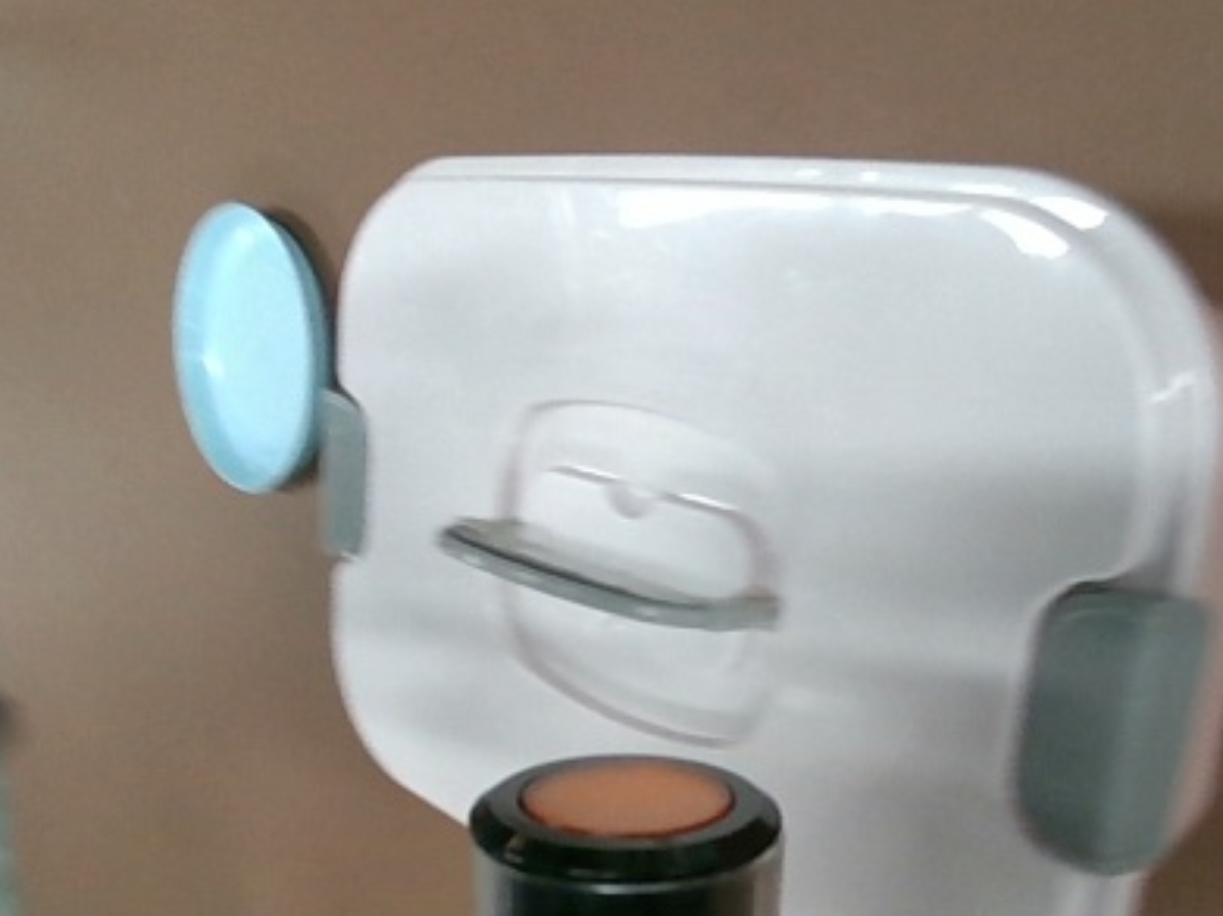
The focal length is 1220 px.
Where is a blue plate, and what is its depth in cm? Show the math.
Pixel: (248, 301)
Opposite edges: (251, 211), (251, 489)
Size in the image = 489 - 211 = 278 px
Physical size ≈ 17.9 cm
Depth = focal length · physical size / size in the image = 1220 · 17.9 / 278 = 78.6 cm
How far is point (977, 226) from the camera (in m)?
0.274
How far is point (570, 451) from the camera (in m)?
0.382
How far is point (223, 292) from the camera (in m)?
0.813
